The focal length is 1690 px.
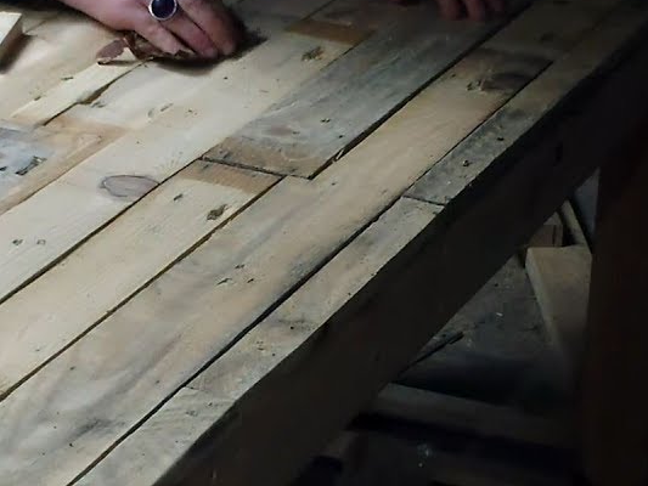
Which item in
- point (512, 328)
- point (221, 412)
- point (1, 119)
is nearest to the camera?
point (221, 412)

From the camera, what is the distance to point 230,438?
3.37 feet

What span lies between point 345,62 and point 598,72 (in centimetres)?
23

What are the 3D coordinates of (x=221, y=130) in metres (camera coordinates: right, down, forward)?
(-0.09, -0.10, 1.43)

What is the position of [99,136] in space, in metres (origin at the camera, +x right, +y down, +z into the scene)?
(-0.19, -0.09, 1.42)

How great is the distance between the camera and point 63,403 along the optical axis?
1024mm

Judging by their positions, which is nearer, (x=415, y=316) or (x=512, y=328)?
(x=415, y=316)

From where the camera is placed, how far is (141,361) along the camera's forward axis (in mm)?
1075

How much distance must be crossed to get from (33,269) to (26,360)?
0.43ft

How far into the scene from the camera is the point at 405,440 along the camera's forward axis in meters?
2.44

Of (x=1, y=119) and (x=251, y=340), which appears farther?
(x=1, y=119)

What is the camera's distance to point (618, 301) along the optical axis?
2352mm

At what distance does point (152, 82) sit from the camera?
60.6 inches

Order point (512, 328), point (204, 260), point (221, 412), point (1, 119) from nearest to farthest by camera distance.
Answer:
point (221, 412) < point (204, 260) < point (1, 119) < point (512, 328)

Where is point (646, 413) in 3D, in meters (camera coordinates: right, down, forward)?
(0.44, 0.24, 2.39)

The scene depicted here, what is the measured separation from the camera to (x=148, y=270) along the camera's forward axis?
47.0 inches

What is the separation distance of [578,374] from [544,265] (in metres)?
0.46

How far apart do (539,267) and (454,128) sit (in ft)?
4.74

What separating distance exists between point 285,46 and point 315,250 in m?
0.44

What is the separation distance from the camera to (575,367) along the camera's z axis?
8.99 ft

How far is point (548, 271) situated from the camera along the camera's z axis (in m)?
2.85

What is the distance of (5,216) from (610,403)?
1322mm

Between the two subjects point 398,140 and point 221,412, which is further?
point 398,140
